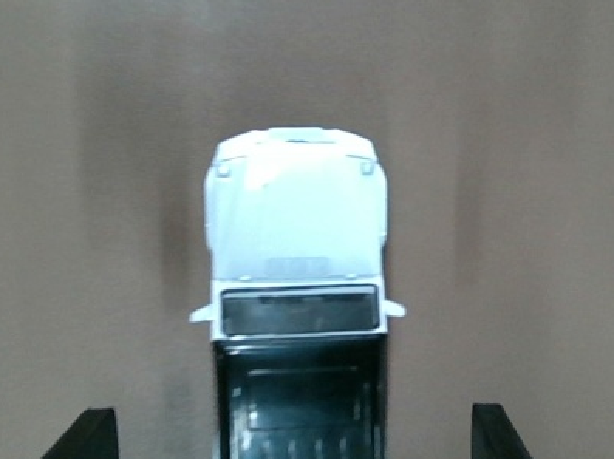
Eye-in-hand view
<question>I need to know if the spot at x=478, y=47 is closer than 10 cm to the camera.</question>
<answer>no</answer>
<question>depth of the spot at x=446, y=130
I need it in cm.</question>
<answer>Roughly 19.0 cm.</answer>
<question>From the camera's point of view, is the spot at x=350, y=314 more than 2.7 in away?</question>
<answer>yes</answer>
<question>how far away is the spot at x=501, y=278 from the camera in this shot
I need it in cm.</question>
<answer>Estimated at 19.9 cm.</answer>
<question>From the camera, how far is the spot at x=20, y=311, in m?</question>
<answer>Somewhere near 0.194 m.</answer>
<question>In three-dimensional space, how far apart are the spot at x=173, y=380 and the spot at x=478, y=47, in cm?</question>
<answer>Approximately 14.6 cm.</answer>
